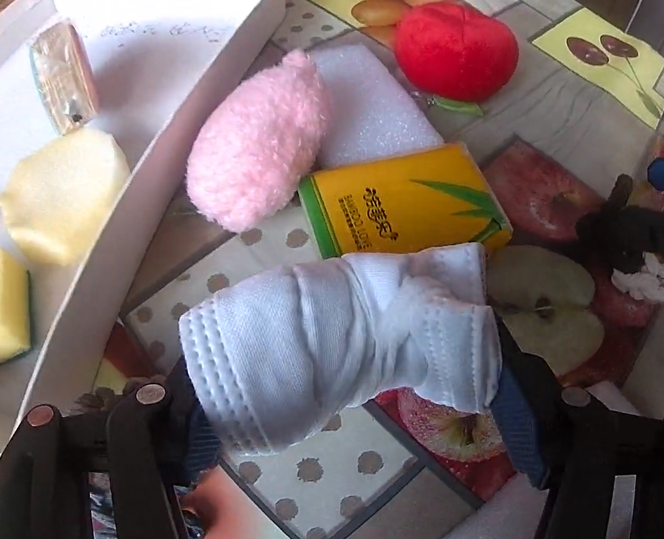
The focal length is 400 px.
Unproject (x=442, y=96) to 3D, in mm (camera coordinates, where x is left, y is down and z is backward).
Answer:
(-59, -92, -197)

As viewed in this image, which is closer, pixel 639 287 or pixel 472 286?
pixel 472 286

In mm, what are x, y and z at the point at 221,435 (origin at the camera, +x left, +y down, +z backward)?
(25, 37, -83)

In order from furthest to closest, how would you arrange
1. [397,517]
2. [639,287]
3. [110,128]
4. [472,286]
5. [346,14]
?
[346,14] > [110,128] > [639,287] > [397,517] > [472,286]

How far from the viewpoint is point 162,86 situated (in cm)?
20.8

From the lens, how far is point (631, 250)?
142 millimetres

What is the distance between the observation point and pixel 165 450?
72 mm

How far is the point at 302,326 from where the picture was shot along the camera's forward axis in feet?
0.286

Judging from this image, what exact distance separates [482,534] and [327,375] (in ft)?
0.323

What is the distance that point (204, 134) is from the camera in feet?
0.474

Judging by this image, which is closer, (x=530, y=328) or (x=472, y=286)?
(x=472, y=286)

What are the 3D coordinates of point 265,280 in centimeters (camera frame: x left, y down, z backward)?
(1.5, 0.3, -9.0)

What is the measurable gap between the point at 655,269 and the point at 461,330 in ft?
0.431

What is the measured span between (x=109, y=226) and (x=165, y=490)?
0.100 metres

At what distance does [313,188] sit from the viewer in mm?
151

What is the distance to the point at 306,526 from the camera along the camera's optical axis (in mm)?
123

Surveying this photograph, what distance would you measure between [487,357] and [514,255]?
0.323 ft

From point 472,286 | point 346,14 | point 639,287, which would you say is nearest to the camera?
point 472,286

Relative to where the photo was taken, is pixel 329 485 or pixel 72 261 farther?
pixel 72 261

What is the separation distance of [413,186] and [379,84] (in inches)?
2.88

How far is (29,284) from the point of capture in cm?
15.1

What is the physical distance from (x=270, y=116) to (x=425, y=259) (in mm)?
78

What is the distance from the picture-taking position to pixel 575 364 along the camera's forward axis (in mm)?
146
